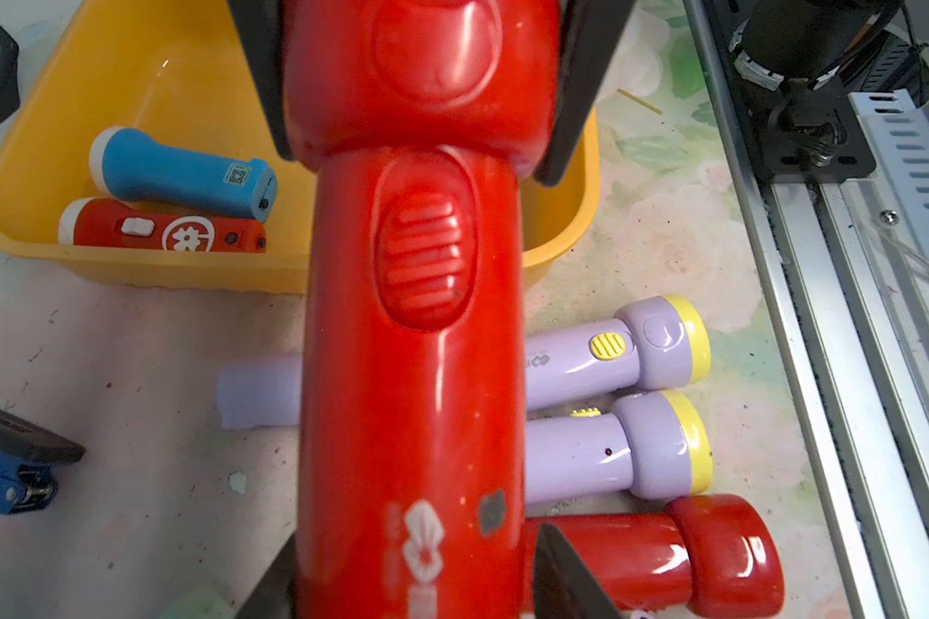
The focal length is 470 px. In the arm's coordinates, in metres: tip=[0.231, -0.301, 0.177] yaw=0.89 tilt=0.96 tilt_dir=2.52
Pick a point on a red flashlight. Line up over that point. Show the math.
Red flashlight: pixel (415, 323)
Spot straight below the gripper: (423, 531)
Gap right in the image ≈ 0.003 m
Gap up in the image ≈ 0.023 m
Image right, in the arm's axes = (cos(yaw), sin(yaw)) = (cos(0.89), sin(0.89)) = (0.629, 0.777)
Image up, in the arm's axes = (-sin(yaw), cos(yaw)) = (-0.777, 0.629)
Move = gap right × image right + gap up × image up = 0.003 × (0.629, 0.777) + 0.023 × (-0.777, 0.629) = (-0.016, 0.017) m
New position = tip + move = (0.231, -0.301) + (-0.016, 0.017) = (0.215, -0.284) m
Distance to move = √((-0.016)² + 0.017²) = 0.023 m
Lined up before moving (within 0.02 m)? 0.023 ≥ 0.02, so no
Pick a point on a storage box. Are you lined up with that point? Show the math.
Storage box: pixel (41, 103)
Spot straight below the gripper: (423, 531)
Gap right in the image ≈ -0.251 m
Gap up in the image ≈ 0.226 m
Image right, in the arm's axes = (cos(yaw), sin(yaw)) = (cos(0.89), sin(0.89)) = (0.629, 0.777)
Image up, in the arm's axes = (-sin(yaw), cos(yaw)) = (-0.777, 0.629)
Move = gap right × image right + gap up × image up = -0.251 × (0.629, 0.777) + 0.226 × (-0.777, 0.629) = (-0.333, -0.053) m
New position = tip + move = (0.231, -0.301) + (-0.333, -0.053) = (-0.102, -0.354) m
Distance to move = √((-0.333)² + (-0.053)²) = 0.337 m
Lined up (within 0.02 m)? 0.337 ≥ 0.02, so no
